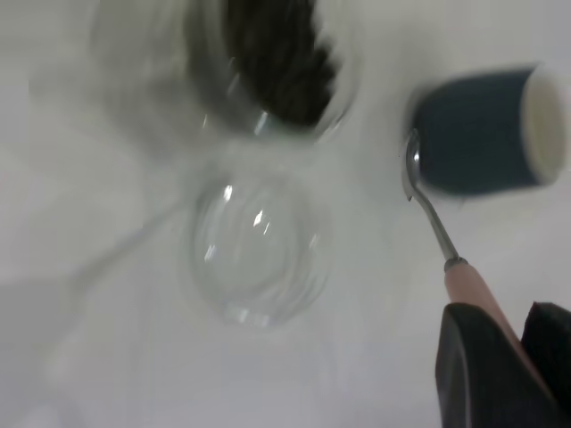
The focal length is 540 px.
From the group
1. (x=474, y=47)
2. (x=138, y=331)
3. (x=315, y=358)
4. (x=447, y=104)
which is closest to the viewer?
(x=138, y=331)

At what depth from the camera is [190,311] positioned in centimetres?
28.9

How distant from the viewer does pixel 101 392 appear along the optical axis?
0.837 feet

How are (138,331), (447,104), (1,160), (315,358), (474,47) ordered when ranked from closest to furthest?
1. (1,160)
2. (138,331)
3. (315,358)
4. (447,104)
5. (474,47)

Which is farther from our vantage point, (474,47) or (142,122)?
(474,47)

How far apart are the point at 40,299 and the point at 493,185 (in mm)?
301

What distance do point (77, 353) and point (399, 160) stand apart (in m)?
0.271

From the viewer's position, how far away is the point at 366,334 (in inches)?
15.15

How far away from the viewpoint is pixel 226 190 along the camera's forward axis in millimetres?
308

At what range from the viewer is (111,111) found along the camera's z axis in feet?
0.872

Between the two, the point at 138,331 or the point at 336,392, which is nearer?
the point at 138,331

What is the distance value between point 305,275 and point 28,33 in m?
0.200

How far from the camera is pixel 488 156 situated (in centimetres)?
38.0

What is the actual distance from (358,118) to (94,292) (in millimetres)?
222

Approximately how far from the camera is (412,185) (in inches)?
16.96

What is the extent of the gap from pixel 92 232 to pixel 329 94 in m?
0.131

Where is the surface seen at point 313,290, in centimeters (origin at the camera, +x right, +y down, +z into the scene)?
(1.4, 4.5, 35.2)

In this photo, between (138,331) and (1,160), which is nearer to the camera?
(1,160)

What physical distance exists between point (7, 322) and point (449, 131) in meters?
0.305

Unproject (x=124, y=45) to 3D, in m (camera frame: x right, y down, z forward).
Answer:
(-0.082, -0.086, 0.272)

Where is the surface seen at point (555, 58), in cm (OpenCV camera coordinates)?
(30.8, -19.0, 64.6)

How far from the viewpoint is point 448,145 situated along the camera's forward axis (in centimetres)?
39.8

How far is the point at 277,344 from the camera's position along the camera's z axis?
1.077ft
